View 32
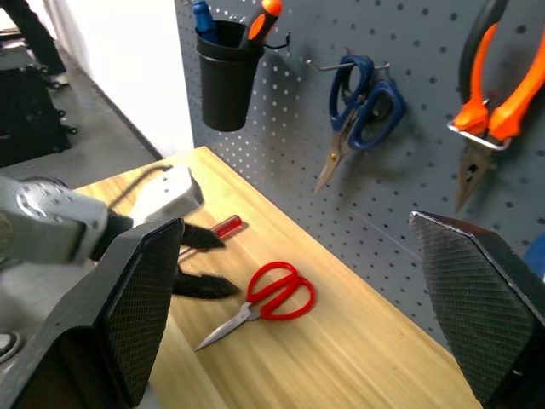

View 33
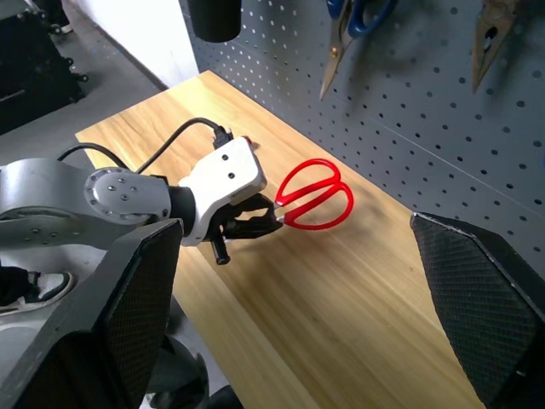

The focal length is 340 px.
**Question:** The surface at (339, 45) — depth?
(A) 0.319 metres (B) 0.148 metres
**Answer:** (A) 0.319 metres

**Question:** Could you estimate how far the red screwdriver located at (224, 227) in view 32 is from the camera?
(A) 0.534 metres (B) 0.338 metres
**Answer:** (A) 0.534 metres

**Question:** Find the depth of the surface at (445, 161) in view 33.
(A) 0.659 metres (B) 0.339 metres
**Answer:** (B) 0.339 metres

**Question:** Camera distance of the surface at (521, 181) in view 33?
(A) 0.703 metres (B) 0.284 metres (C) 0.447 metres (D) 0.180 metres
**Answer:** (B) 0.284 metres

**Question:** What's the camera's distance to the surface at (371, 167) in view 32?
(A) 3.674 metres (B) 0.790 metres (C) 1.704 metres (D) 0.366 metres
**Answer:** (D) 0.366 metres

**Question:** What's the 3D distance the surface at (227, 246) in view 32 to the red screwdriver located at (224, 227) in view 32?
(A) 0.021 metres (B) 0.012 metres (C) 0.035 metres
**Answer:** (C) 0.035 metres

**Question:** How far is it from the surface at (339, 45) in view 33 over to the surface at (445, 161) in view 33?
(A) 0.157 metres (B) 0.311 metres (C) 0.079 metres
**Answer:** (A) 0.157 metres

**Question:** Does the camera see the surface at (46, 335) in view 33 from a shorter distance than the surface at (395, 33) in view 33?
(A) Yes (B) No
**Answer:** (A) Yes

